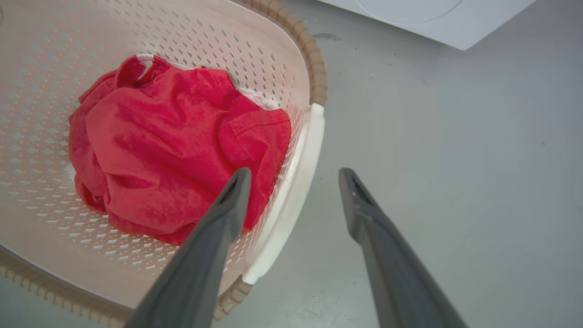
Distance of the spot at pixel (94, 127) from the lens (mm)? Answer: That's 250 mm.
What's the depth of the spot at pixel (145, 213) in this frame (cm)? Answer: Roughly 22.7 cm from the viewpoint.
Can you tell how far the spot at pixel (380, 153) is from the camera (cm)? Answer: Somewhere near 31.1 cm.
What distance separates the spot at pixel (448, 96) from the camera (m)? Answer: The spot at pixel (448, 96) sits about 0.321 m away.
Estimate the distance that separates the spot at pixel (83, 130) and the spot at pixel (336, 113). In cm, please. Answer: Estimated: 32.8 cm.
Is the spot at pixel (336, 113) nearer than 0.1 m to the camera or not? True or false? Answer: False.
